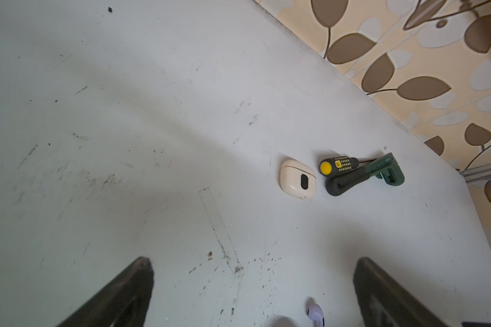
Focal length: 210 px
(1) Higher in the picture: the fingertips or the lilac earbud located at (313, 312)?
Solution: the fingertips
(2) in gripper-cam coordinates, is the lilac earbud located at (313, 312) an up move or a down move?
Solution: down
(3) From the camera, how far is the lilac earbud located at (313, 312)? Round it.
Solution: 22 centimeters
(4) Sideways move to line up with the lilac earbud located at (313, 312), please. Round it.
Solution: right by 6 centimeters
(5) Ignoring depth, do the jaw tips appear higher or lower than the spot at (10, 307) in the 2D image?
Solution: higher
